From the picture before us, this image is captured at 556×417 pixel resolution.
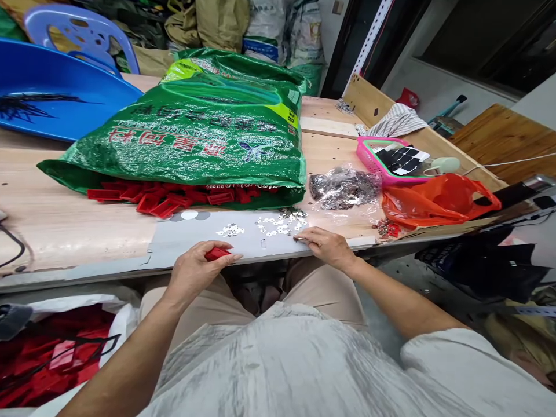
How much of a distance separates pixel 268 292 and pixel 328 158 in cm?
82.0

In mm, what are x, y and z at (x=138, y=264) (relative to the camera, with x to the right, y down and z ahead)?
(-247, 132, 373)

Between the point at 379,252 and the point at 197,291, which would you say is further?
the point at 379,252

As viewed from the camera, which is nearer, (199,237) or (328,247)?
(328,247)

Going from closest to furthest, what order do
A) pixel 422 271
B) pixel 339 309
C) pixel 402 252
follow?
pixel 339 309 < pixel 402 252 < pixel 422 271

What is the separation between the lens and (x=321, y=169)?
1.967 feet

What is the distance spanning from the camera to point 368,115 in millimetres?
843

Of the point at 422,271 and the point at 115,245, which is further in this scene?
the point at 422,271

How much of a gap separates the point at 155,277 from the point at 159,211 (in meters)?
0.20

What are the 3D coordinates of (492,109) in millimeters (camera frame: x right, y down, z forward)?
(1152, -704, 825)

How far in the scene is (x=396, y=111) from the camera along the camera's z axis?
66.0cm

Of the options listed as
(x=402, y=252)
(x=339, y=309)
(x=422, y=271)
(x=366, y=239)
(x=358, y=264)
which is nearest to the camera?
(x=358, y=264)

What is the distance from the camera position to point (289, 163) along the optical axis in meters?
0.47

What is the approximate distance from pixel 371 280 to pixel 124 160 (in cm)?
59.2

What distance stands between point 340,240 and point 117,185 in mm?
511

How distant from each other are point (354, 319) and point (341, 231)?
0.25 meters

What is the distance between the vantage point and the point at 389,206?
490mm

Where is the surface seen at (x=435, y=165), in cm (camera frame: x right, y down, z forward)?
(42.9, -15.7, 44.4)

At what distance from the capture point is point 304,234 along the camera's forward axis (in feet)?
1.23

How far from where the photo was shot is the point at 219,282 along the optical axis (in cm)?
47.2

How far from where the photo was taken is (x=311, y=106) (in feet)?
3.07

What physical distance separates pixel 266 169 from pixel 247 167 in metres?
0.04

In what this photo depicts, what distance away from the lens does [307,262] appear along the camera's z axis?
1.638ft
